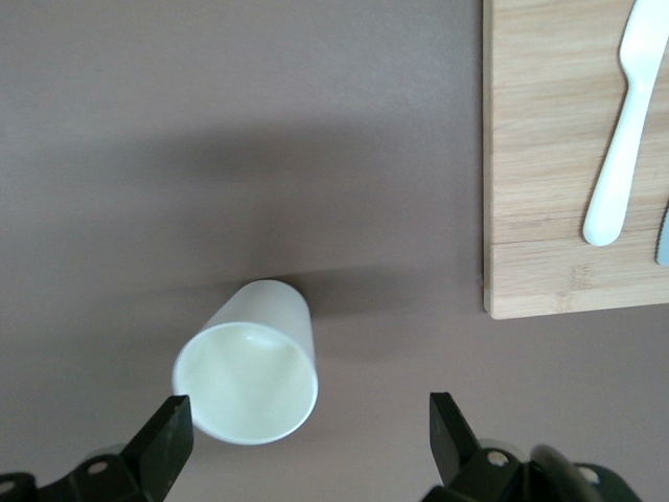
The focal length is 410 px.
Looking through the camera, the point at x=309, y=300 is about 11 in away.
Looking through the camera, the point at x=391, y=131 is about 10 in away.
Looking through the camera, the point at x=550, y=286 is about 10 in away.
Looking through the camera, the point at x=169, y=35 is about 9 in away.
